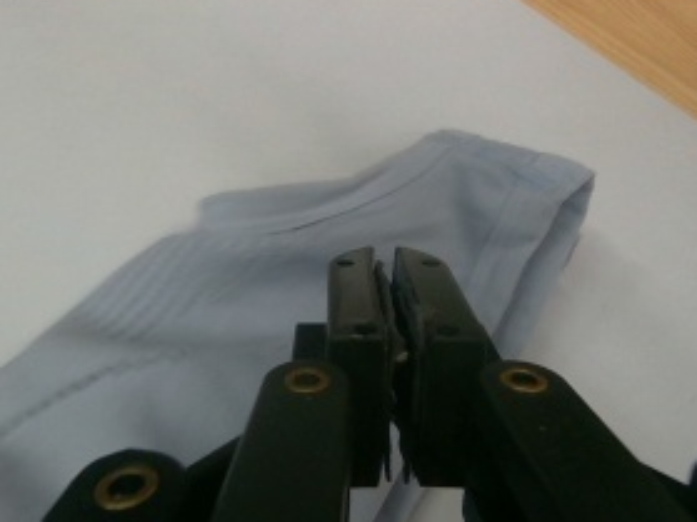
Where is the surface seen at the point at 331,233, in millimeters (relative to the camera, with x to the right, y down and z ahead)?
(-6, -9, 183)

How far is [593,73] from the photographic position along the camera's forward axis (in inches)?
9.08

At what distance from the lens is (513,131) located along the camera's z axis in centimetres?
21.6

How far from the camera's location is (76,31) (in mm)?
227

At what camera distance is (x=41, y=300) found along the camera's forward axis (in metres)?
0.18

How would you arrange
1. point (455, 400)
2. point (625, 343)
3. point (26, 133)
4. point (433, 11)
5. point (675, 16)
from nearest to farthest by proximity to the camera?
point (455, 400) < point (625, 343) < point (26, 133) < point (433, 11) < point (675, 16)

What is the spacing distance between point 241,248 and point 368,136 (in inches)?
2.80

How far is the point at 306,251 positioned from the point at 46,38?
153mm

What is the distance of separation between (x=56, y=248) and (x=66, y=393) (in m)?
0.07

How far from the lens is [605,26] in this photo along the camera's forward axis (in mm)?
269

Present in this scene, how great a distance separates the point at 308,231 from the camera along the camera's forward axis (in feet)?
0.60

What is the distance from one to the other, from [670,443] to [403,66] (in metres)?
0.17

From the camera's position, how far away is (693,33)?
0.27m

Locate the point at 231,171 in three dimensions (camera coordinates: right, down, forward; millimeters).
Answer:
(-44, -34, 202)

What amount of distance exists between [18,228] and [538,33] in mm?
223

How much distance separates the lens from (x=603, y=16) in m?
0.27

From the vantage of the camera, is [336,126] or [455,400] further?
[336,126]

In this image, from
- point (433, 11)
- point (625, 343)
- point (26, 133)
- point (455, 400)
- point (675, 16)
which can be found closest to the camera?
point (455, 400)

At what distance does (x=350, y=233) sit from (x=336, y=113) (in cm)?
5.9

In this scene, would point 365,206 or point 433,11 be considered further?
point 433,11

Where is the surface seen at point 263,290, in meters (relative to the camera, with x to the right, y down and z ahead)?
(-0.027, 0.009, 0.171)

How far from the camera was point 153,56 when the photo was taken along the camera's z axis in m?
0.22

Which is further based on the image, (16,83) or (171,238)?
(16,83)
